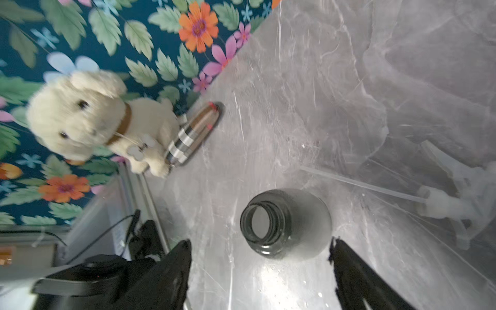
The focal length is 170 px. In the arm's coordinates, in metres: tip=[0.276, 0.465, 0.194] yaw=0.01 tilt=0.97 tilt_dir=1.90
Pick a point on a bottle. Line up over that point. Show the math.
Bottle: pixel (285, 222)
Going straight down, the gripper lands at: (280, 247)
Gap right in the image ≈ 0.004 m
Gap up in the image ≈ 0.017 m
Image right, in the arm's axes = (cos(yaw), sin(yaw)) = (cos(0.01), sin(0.01)) = (1.000, 0.010)
Image up, in the arm's axes = (-sin(yaw), cos(yaw)) = (-0.010, 1.000)
Move = gap right * image right + gap up * image up = 0.004 * (1.000, 0.010) + 0.017 * (-0.010, 1.000) = (0.004, 0.017) m
New position = tip + move = (0.276, 0.465) + (0.004, 0.017) = (0.280, 0.482) m
Length of the move = sqrt(0.004^2 + 0.017^2) = 0.017 m
Already lined up (within 0.02 m)? 0.017 < 0.02, so yes
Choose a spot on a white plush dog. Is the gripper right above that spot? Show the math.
White plush dog: pixel (80, 116)
Going straight down, the gripper lands at: (280, 247)
Gap right in the image ≈ -0.307 m
Gap up in the image ≈ 0.166 m
Image right, in the arm's axes = (cos(yaw), sin(yaw)) = (cos(0.01), sin(0.01)) = (1.000, 0.010)
Image up, in the arm's axes = (-sin(yaw), cos(yaw)) = (-0.010, 1.000)
Move = gap right * image right + gap up * image up = -0.307 * (1.000, 0.010) + 0.166 * (-0.010, 1.000) = (-0.309, 0.163) m
New position = tip + move = (0.276, 0.465) + (-0.309, 0.163) = (-0.033, 0.628) m
Length of the move = sqrt((-0.309)^2 + 0.163^2) = 0.349 m
Lined up (within 0.02 m)? 0.349 >= 0.02, so no
